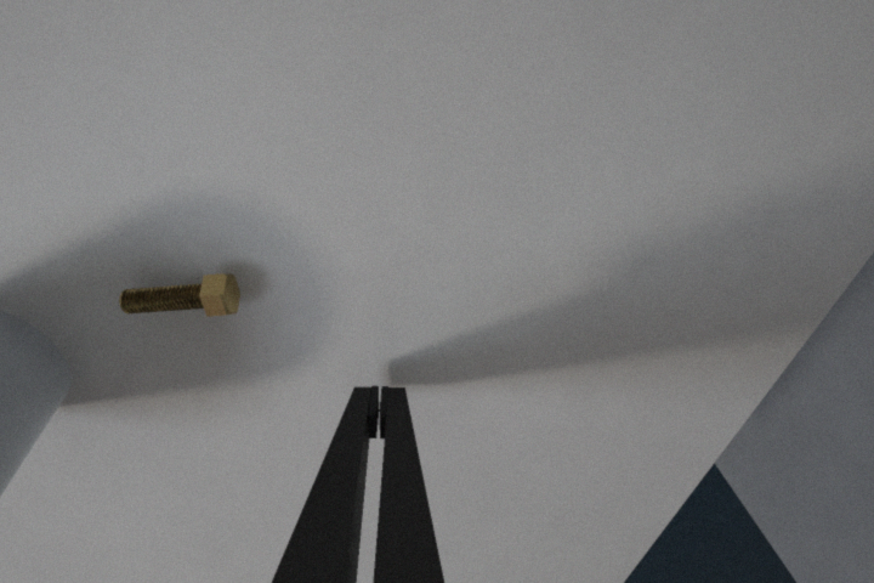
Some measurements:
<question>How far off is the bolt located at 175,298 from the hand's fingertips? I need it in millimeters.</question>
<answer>73 mm</answer>
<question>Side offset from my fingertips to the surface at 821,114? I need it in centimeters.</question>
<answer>11.4 cm right</answer>
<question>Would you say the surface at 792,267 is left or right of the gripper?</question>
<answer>right</answer>
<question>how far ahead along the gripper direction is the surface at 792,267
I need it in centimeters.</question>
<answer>0.8 cm</answer>
